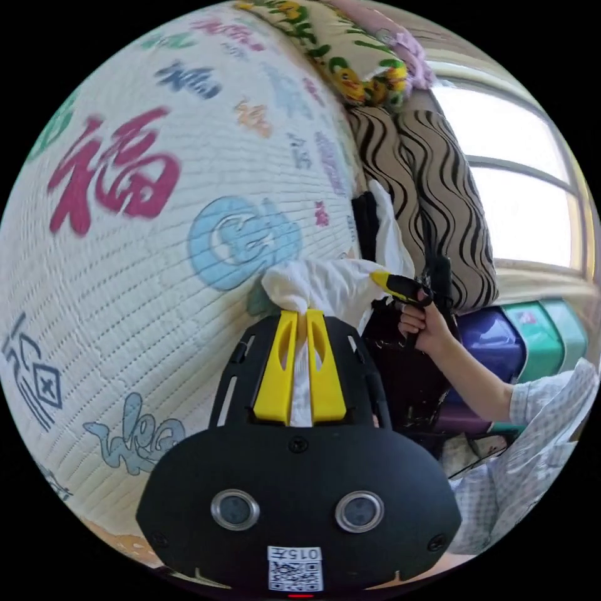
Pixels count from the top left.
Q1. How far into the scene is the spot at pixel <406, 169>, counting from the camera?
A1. Approximately 50.6 centimeters

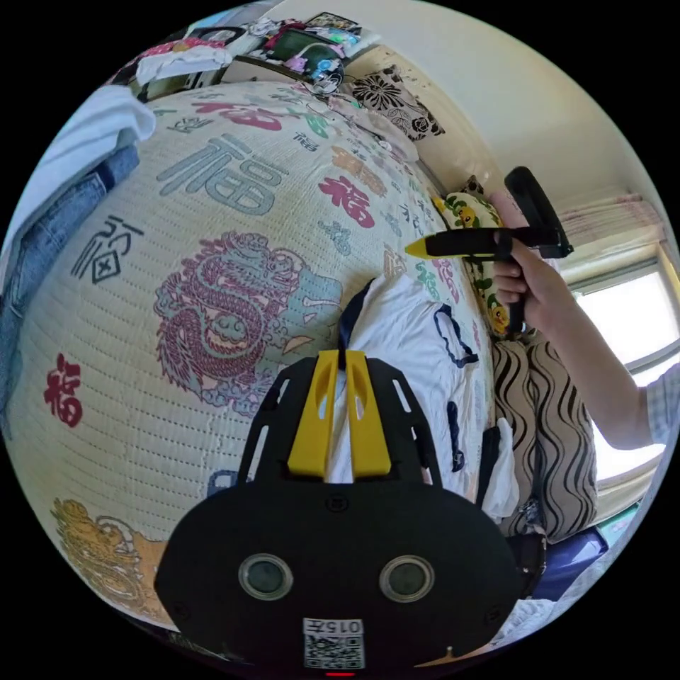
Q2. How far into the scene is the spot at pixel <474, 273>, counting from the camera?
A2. Approximately 82.2 centimeters

